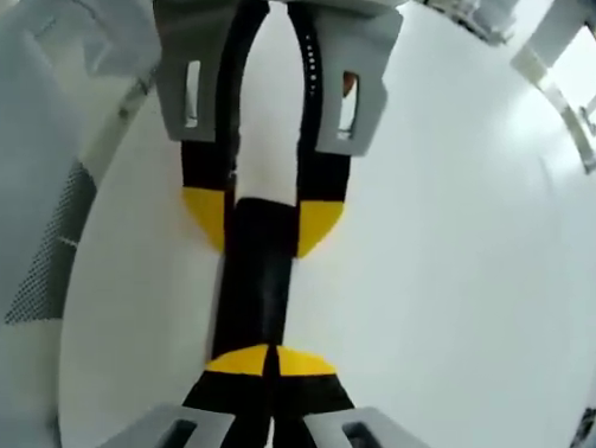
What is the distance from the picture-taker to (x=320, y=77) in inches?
3.30

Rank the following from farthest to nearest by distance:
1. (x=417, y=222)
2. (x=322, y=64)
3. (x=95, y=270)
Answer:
(x=417, y=222), (x=95, y=270), (x=322, y=64)

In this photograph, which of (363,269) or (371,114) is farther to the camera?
(363,269)

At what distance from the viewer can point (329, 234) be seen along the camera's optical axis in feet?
0.526

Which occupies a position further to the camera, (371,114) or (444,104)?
(444,104)

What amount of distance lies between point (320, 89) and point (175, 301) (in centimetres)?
13.4

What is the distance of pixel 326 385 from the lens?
71 millimetres

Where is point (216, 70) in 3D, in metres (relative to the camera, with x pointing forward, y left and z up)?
(0.079, 0.030, 0.059)

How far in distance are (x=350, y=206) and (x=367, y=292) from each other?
0.191ft

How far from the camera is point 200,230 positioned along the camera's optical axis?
0.146 metres

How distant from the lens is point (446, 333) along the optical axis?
0.154 m

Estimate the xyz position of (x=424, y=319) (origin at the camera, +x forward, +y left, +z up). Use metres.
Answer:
(0.154, -0.092, -0.067)

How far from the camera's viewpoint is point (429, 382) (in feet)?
0.459

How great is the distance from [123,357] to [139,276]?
5.5 centimetres

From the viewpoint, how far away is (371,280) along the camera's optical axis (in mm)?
156

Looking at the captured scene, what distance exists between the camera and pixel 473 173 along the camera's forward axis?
21.0cm

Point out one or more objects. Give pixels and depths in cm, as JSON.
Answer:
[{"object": "remote", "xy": [256, 276], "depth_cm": 13.3}]

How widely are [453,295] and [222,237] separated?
17.4cm
